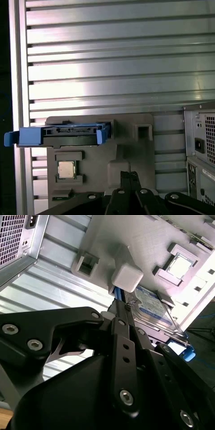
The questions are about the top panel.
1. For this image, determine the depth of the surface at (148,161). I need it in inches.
around 13.8 in
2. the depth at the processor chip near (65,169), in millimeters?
around 349 mm
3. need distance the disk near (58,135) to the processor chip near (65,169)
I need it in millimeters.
around 162 mm
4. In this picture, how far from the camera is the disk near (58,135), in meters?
around 0.216 m
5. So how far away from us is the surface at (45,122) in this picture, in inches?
around 14.6 in
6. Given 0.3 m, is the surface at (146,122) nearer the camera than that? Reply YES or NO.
NO
